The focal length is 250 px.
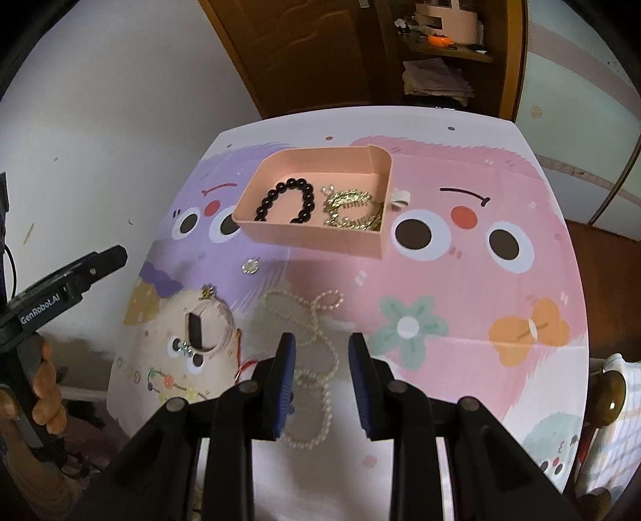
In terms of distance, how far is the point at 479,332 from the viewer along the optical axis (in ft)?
0.631

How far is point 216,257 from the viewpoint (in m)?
0.313

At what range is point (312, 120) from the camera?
405 mm

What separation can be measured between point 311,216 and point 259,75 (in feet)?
4.681

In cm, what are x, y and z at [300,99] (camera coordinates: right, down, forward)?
(-12.8, -110.1, 124.0)

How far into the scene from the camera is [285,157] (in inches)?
12.34

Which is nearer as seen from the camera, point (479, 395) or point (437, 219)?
point (479, 395)

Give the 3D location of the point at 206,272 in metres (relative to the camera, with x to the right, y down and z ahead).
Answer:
(-0.154, -0.005, 0.305)

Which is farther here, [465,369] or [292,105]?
[292,105]

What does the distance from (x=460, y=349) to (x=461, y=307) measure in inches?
1.59

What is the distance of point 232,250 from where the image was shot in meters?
0.309

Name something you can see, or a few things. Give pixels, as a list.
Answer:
- pearl necklace (317, 345)

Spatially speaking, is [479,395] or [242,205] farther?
[242,205]

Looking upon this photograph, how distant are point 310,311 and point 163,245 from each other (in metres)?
0.305

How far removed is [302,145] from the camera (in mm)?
373

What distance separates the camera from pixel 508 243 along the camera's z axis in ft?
0.717

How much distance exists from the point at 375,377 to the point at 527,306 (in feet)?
0.712

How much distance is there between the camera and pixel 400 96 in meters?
1.084
